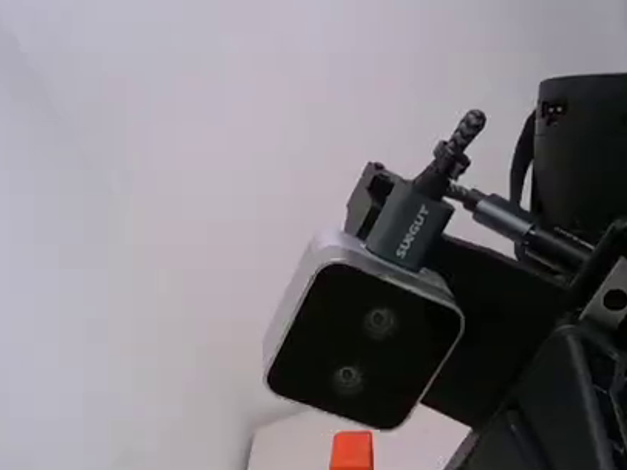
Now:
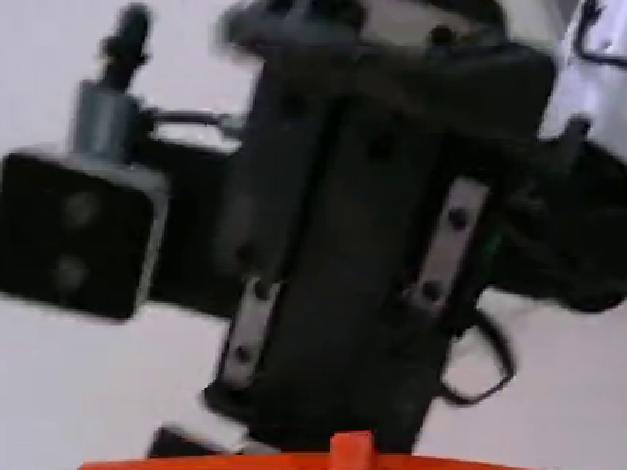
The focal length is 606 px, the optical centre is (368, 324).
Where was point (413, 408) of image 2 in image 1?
moved
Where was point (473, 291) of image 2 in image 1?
moved
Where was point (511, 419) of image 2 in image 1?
hidden
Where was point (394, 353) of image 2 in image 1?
moved
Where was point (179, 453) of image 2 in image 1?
moved
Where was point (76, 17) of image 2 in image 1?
out of view
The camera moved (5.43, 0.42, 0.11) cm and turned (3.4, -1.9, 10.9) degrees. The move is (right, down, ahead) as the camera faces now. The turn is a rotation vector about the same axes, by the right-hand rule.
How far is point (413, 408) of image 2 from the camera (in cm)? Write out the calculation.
In image 1: it moved, so can't triangulate
Estimated depth ≈ 16.8 cm
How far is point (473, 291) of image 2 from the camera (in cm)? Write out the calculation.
In image 1: it moved, so can't triangulate
Estimated depth ≈ 16.3 cm
